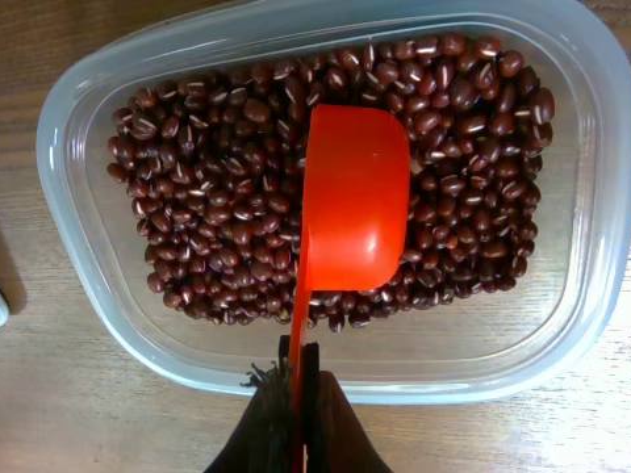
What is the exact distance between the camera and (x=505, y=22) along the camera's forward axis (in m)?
0.093

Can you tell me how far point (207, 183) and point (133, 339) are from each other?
0.063 meters

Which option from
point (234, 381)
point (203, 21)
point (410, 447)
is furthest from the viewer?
point (410, 447)

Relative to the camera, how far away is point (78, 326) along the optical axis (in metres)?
0.264

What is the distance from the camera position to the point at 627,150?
0.303 ft

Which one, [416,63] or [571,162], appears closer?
[416,63]

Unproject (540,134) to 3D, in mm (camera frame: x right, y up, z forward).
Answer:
(62, 28, 118)

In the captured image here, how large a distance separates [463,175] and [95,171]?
11.8 cm

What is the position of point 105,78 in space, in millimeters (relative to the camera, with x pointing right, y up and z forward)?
(-57, 43, 113)

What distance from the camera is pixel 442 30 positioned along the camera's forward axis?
111 mm

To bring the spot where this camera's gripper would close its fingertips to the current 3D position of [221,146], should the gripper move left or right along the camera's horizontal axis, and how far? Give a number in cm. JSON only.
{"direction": "left", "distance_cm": 2.7}

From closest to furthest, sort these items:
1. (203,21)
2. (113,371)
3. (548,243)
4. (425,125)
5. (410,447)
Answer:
1. (203,21)
2. (425,125)
3. (548,243)
4. (410,447)
5. (113,371)

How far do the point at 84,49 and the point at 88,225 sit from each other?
0.319ft

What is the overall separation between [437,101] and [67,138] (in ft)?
0.355

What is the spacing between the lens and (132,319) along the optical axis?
0.498 feet

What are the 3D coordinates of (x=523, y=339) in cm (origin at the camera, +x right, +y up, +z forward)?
(9.8, -4.8, 20.2)

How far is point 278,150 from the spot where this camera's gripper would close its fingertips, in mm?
72

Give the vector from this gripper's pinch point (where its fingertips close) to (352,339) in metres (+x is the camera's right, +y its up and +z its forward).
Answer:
(0.022, -0.019, 0.128)

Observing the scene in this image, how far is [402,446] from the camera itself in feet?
0.813

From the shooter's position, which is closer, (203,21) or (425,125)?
(203,21)

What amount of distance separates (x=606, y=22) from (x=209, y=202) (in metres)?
0.146

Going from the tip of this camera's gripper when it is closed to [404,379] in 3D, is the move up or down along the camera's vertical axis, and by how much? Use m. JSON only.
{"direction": "down", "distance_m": 0.041}

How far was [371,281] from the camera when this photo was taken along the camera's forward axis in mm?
123

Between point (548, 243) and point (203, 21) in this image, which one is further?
point (548, 243)

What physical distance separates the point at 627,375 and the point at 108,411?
1.023ft

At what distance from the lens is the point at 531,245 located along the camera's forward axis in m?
0.140

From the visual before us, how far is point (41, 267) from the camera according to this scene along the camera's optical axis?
25.0cm
